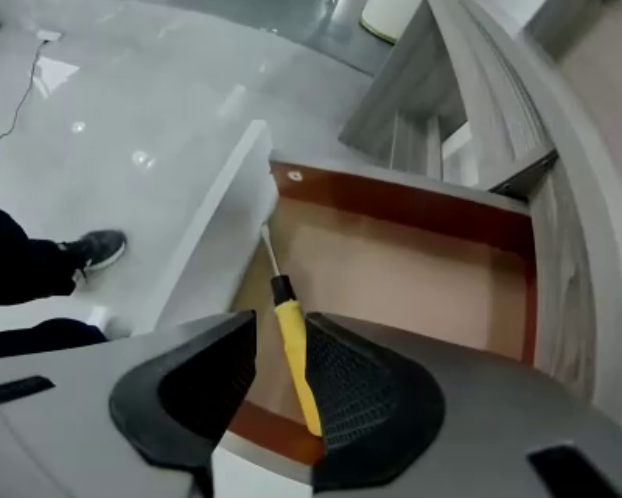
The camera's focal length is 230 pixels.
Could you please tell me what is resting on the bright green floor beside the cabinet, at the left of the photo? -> The floor is actually pale grey rather than green, and a person's foot in a dark shoe is resting on it.
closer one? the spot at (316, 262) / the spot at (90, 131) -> Should be the spot at (316, 262).
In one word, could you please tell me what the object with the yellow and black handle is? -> Screwdriver
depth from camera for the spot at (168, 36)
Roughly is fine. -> I'd estimate 24 inches.
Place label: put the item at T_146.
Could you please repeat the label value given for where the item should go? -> T_146
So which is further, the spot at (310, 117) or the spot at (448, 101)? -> The spot at (310, 117) is more distant.
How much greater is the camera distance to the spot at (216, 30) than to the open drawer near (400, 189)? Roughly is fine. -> About 18 inches further away.
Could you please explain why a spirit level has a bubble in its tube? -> The bubble rises to the highest point of the liquid, so it sits centred between the marks when the surface is level.
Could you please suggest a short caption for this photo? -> Gripper above a screwdriver in a drawer
